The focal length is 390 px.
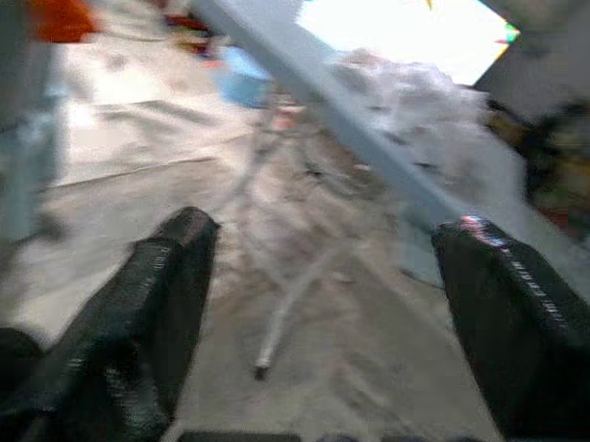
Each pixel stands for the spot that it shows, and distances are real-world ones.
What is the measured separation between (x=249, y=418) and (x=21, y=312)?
55.3 centimetres

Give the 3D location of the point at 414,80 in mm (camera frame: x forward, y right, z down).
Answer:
(578, 178, -209)

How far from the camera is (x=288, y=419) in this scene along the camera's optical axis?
3.129 feet

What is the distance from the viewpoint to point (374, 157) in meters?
0.57

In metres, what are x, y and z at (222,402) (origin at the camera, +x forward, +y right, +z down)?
(0.901, -0.168, 0.418)

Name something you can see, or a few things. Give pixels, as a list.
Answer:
- folding table (349, 135)

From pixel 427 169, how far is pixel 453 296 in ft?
1.71

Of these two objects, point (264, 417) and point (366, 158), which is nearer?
point (366, 158)

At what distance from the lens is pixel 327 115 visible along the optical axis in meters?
0.58

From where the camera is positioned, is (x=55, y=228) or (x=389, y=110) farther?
(x=55, y=228)

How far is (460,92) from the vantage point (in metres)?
0.58

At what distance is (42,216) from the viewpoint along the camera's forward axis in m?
0.99

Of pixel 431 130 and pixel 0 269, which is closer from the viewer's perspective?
pixel 431 130

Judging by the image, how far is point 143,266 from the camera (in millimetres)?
69

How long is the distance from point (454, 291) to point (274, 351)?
3.416 ft

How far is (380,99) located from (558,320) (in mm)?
636

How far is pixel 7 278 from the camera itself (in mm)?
859

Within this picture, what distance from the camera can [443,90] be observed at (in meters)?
0.56
